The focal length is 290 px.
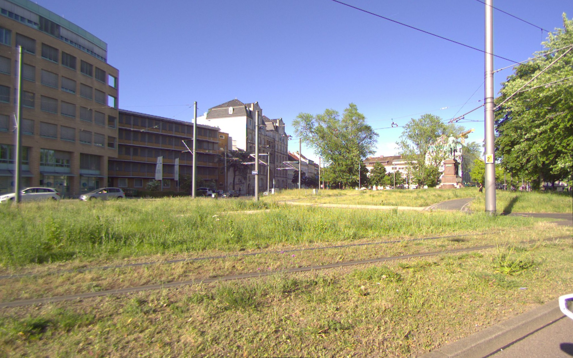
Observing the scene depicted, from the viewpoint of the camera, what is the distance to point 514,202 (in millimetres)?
20633

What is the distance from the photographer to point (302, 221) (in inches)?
388

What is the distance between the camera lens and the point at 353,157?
67.4 meters

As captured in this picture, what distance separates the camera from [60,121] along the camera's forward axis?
43.0m

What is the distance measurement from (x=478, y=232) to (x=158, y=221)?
9.72m

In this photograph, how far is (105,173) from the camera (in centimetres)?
5078

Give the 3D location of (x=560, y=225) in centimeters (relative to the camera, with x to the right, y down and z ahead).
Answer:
(979, 156, 1060)

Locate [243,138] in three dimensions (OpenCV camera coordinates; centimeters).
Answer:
(-1192, -1091, 7790)

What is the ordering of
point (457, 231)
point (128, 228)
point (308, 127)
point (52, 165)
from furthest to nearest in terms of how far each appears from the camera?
1. point (308, 127)
2. point (52, 165)
3. point (457, 231)
4. point (128, 228)

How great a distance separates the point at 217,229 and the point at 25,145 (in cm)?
4584

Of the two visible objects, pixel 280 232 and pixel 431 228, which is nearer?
pixel 280 232

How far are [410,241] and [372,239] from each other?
99 cm

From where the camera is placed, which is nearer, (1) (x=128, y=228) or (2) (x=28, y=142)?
(1) (x=128, y=228)

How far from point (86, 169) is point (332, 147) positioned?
50383mm

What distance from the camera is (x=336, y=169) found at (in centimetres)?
7125

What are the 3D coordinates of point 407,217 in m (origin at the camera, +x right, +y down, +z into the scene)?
(5.00, 1.45, 12.39)

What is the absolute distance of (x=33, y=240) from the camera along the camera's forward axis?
6217mm

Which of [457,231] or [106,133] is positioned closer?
[457,231]

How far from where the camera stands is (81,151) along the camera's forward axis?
46.8 metres

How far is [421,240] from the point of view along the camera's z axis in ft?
25.7

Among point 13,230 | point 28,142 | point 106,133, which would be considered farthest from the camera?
point 106,133

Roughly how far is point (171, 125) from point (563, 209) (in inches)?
2621

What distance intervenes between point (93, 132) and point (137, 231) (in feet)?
165
